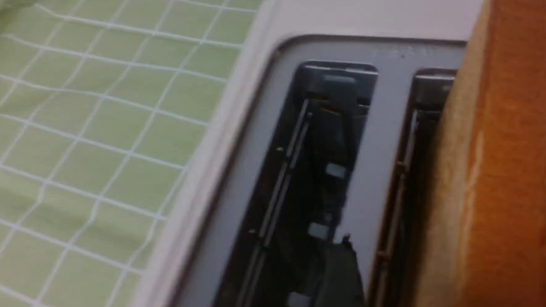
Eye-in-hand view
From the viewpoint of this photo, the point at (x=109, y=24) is 50.4 centimeters away.
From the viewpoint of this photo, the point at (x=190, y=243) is 17.1 centimeters away.
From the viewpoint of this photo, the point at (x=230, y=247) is 17.3 centimeters away.
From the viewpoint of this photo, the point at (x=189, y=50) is 46.0 centimeters away.
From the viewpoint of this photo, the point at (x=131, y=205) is 38.3 centimeters away.
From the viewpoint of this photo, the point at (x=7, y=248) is 38.7 centimeters away.
